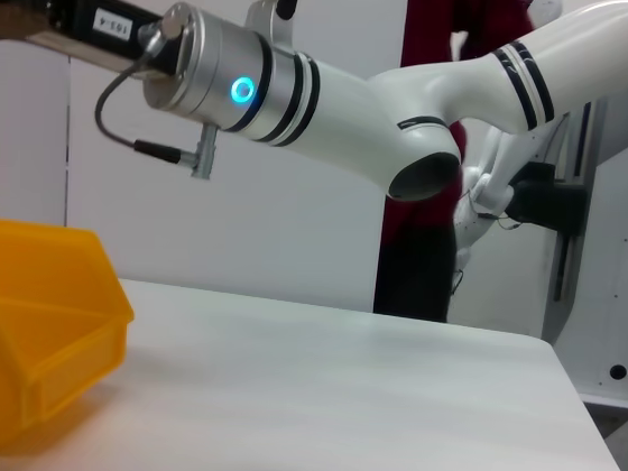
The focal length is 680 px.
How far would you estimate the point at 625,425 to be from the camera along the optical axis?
197.7 centimetres

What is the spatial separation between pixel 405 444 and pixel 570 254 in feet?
5.430

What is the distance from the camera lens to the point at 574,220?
1.945 m

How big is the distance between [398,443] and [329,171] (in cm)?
40.2

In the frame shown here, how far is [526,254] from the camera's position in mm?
2385

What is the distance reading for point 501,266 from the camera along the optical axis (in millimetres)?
2415

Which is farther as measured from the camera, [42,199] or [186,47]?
[42,199]

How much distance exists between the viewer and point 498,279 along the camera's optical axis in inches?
95.47

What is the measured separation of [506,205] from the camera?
191.4cm

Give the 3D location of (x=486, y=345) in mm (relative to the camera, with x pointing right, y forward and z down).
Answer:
(179, 723, 116)

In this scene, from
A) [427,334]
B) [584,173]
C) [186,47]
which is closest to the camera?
[186,47]

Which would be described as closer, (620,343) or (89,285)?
(89,285)

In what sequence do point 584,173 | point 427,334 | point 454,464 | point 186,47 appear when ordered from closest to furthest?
1. point 186,47
2. point 454,464
3. point 427,334
4. point 584,173

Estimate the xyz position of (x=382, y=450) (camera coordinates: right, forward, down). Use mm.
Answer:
(47, 469, 147)

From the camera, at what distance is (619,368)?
1979 millimetres

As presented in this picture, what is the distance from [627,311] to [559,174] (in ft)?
1.407

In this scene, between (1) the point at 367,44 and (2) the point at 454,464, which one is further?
(1) the point at 367,44

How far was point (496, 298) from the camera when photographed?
7.998ft

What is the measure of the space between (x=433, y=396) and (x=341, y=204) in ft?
1.005

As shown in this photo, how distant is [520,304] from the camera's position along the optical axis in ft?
7.930

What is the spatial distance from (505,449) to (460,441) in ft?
0.101

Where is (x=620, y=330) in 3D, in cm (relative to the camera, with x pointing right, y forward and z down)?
(85.3, 195.4, 26.5)

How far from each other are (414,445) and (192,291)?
0.420 metres
